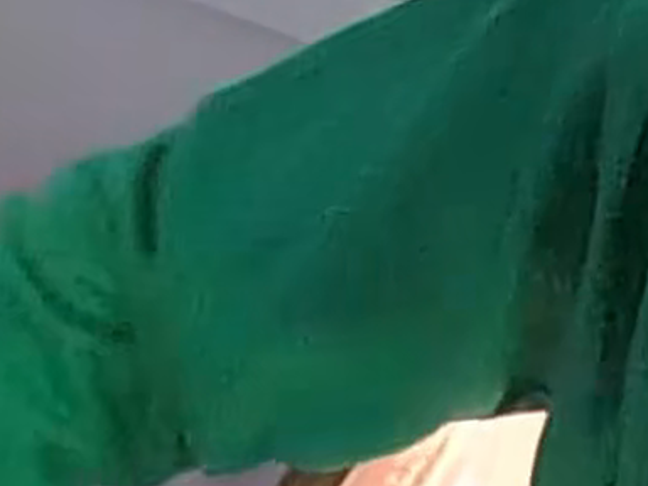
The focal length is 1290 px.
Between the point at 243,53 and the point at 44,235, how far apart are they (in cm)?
34.7

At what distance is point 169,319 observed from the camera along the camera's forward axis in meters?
0.392

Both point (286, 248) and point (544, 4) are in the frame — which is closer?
point (544, 4)

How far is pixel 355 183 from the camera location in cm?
34.5

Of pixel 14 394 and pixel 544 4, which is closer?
pixel 544 4

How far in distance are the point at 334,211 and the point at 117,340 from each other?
8.6 cm

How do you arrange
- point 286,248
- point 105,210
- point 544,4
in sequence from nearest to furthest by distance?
point 544,4 < point 286,248 < point 105,210

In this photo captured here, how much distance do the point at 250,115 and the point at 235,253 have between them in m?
0.040

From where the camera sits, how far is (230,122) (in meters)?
0.376

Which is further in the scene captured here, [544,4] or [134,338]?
[134,338]

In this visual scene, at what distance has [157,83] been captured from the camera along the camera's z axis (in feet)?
2.610

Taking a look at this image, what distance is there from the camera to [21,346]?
393 mm

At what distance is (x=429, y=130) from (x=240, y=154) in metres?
0.072

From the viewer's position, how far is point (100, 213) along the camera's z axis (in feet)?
1.326

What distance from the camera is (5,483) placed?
1.332 feet

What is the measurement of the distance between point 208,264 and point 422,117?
0.307 ft

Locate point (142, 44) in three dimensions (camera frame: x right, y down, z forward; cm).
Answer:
(-11.0, -12.1, 78.2)

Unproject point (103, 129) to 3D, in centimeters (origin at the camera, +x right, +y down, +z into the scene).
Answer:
(-14.2, -7.4, 83.6)

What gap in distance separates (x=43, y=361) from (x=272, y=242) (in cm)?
8.2

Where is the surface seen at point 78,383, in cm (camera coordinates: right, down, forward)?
(-7.3, 4.2, 39.6)

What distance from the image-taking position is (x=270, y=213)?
1.200ft

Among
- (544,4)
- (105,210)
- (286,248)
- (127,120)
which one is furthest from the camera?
(127,120)

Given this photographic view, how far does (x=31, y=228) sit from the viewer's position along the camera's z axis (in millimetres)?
398
